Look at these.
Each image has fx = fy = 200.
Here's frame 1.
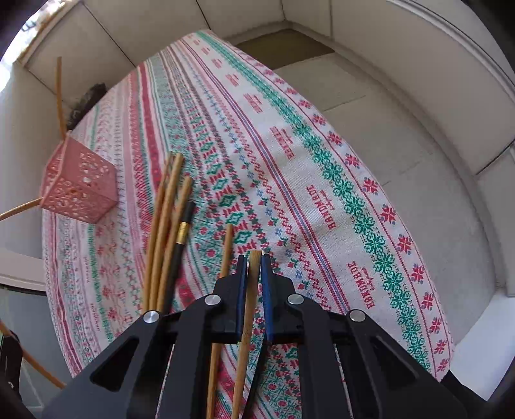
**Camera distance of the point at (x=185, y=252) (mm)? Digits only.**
170

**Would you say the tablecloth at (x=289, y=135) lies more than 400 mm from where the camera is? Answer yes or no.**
no

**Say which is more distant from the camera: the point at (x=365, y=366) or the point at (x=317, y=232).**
point at (x=317, y=232)

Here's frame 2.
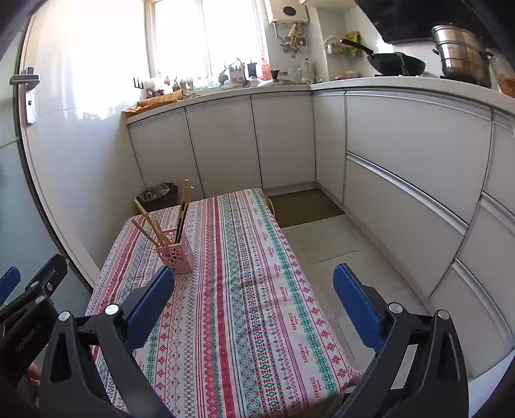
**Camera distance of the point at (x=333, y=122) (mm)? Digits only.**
947

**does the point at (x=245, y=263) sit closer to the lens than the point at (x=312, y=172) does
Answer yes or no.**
yes

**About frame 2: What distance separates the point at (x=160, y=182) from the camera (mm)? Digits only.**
1214

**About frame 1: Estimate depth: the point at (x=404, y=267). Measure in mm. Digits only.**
118

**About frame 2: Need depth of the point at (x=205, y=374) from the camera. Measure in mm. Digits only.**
246

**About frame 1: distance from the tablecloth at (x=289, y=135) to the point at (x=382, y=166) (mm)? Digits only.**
426

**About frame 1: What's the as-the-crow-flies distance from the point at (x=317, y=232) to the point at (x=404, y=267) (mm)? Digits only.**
80

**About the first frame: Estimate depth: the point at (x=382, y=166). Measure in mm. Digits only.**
452

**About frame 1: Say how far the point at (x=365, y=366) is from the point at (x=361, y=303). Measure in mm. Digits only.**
96

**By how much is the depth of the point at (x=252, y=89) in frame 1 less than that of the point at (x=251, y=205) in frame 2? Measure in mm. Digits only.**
516

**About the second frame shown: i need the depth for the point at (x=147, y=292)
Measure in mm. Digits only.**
80

